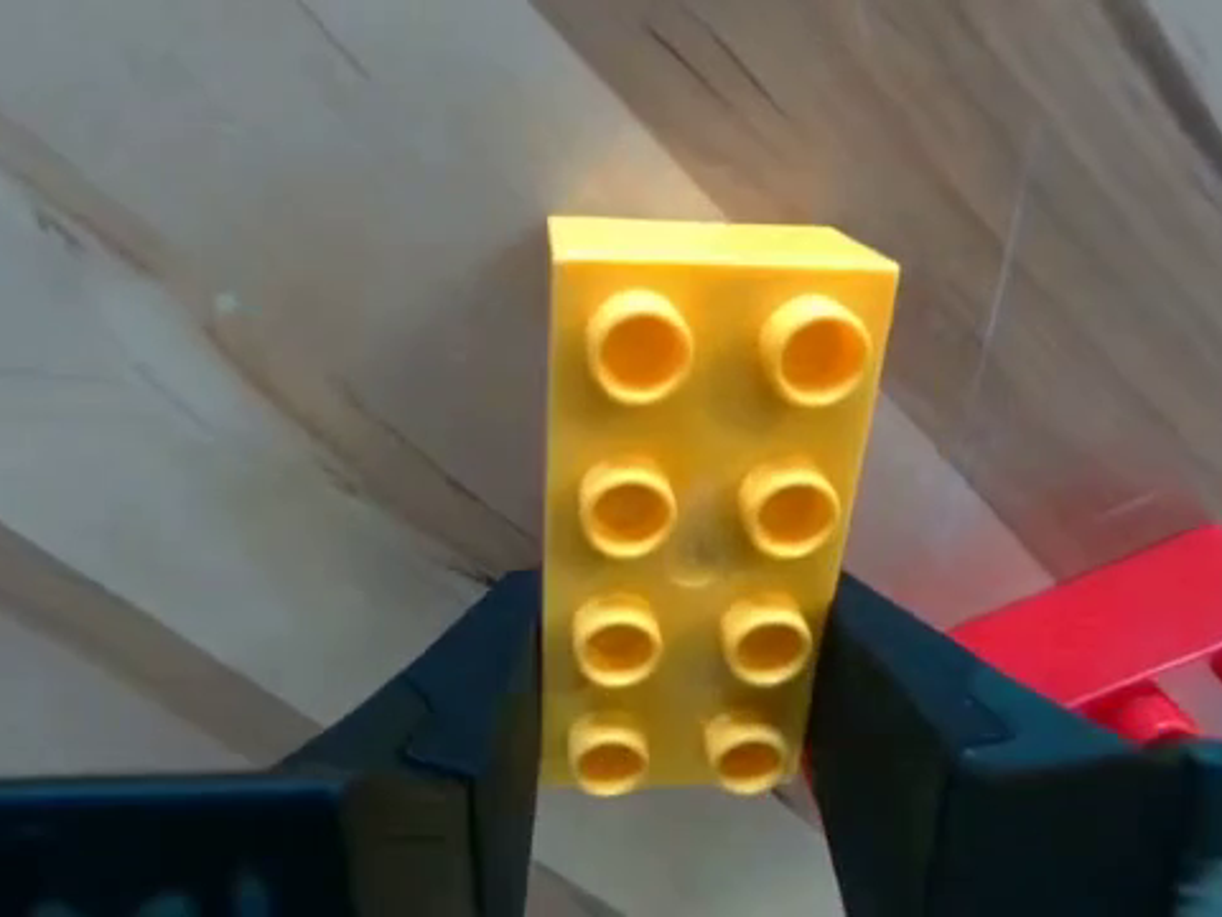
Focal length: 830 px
Of the two, the yellow block at (716, 319) and the red block at (1182, 645), which is closest to the camera?
=> yellow block
How wide does the hand have to open to take the yellow block at (716, 319) (cm)? Number only.
=> 3
what length is the yellow block at (716, 319)
(Unit: cm) Number only.
=> 6
How far does the red block at (1182, 645) sit from the yellow block at (716, 319) (cm)? Number only.
=> 7
